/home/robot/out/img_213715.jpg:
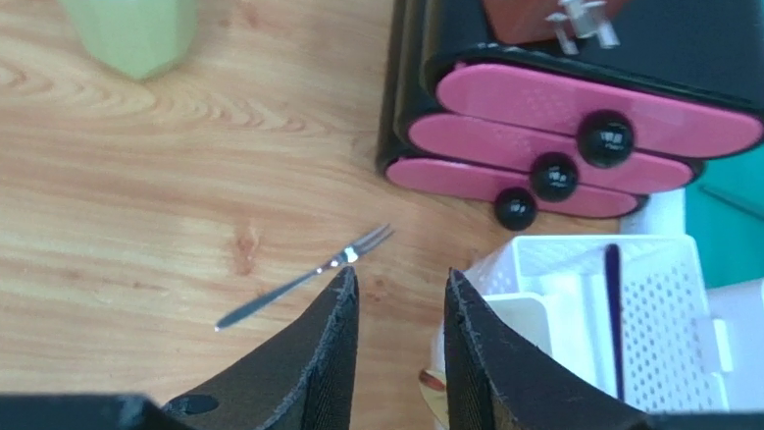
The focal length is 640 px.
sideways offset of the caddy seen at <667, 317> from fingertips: Right: 158 mm.
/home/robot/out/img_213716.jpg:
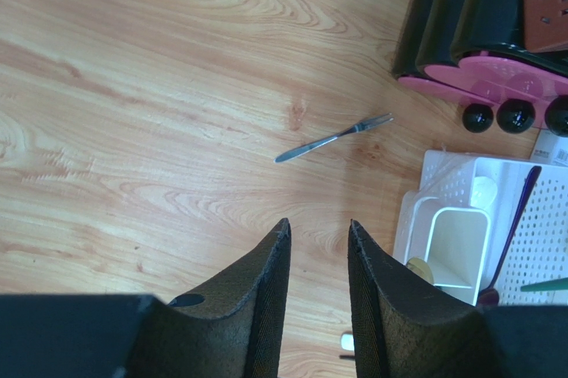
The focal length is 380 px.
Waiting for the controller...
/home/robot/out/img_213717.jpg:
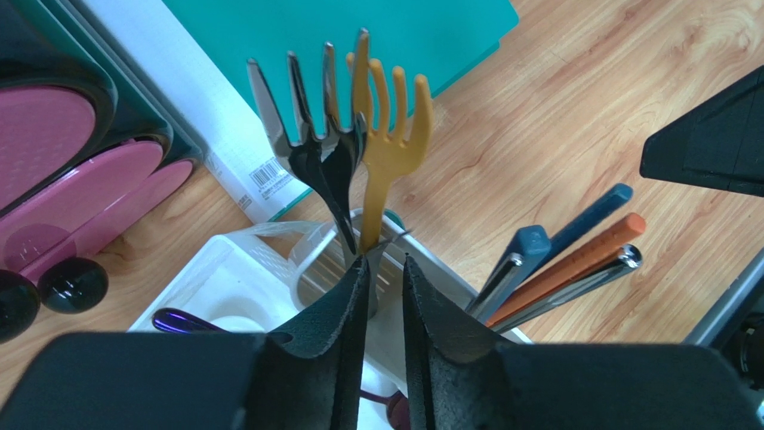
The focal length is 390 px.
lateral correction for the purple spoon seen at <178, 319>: Left: 96 mm.
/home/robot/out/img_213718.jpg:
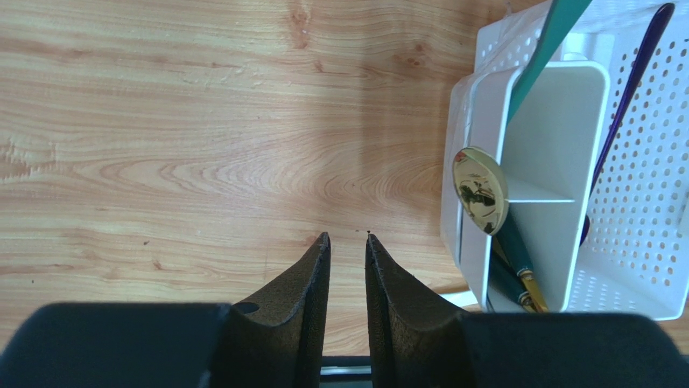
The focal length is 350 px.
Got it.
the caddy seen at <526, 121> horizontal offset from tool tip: Right: 104 mm.
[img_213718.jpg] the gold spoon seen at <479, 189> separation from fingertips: 60 mm.
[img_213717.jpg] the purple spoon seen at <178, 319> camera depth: 178 mm.
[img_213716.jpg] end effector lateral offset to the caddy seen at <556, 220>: Right: 223 mm.
